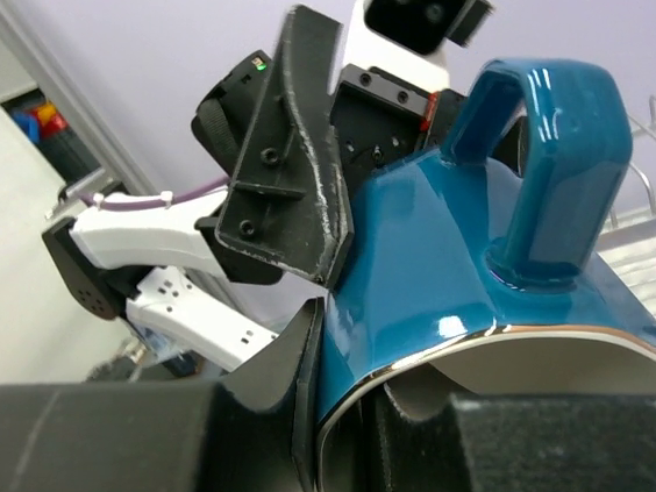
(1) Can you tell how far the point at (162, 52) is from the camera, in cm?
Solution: 61.9
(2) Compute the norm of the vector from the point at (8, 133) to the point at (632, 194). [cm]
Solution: 299.5
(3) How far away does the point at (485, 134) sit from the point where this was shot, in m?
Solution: 0.114
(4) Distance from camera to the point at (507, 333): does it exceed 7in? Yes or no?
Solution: No.
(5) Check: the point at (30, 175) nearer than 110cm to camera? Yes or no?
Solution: No.
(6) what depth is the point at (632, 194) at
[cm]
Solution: 59.3
